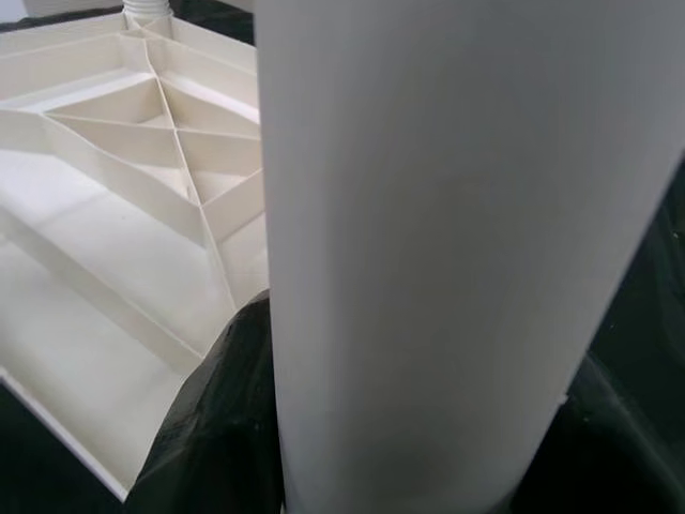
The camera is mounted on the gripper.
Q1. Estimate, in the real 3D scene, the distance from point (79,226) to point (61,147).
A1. About 8.1 cm, straight-line.

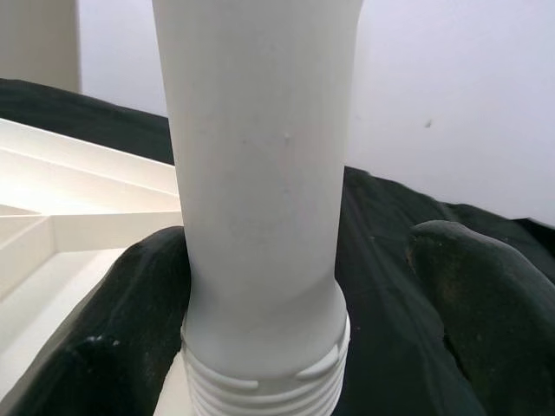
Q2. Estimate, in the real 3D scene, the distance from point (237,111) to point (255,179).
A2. About 1.3 cm, straight-line.

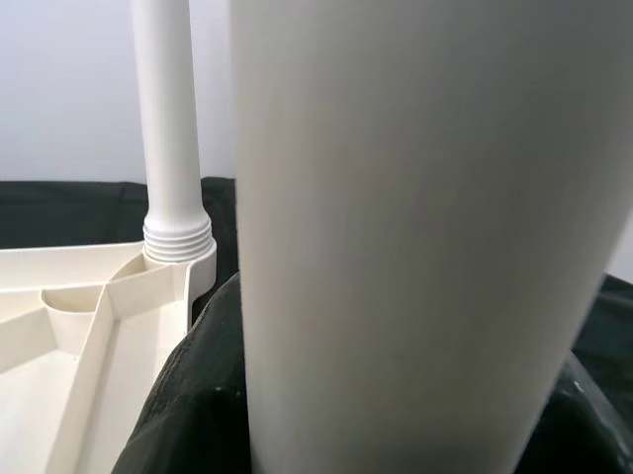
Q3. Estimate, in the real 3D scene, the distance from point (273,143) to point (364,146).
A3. About 1.2 cm, straight-line.

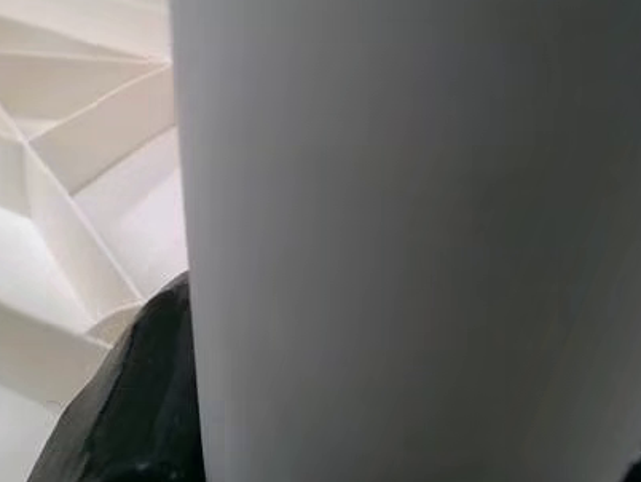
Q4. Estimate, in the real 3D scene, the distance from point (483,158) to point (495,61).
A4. About 0.7 cm, straight-line.

